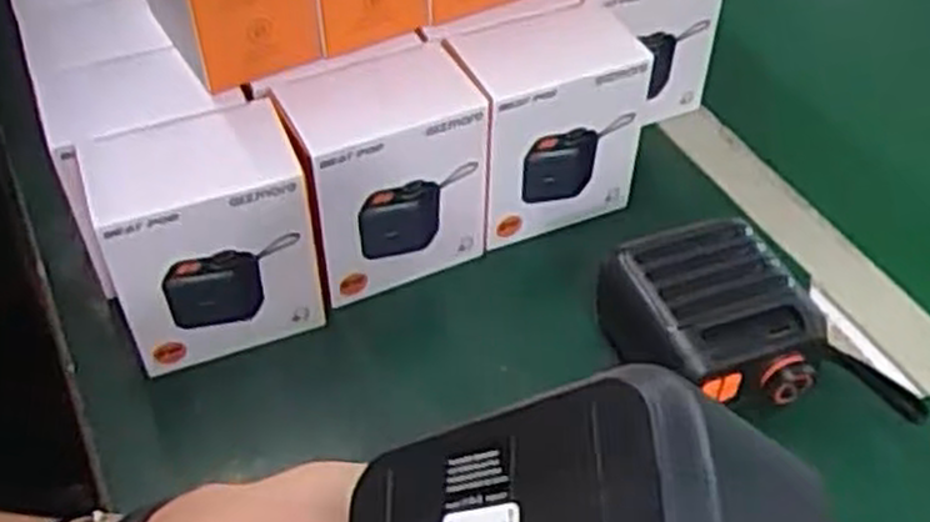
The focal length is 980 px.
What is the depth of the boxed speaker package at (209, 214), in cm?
49.9
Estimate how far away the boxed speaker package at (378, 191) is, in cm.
53.4
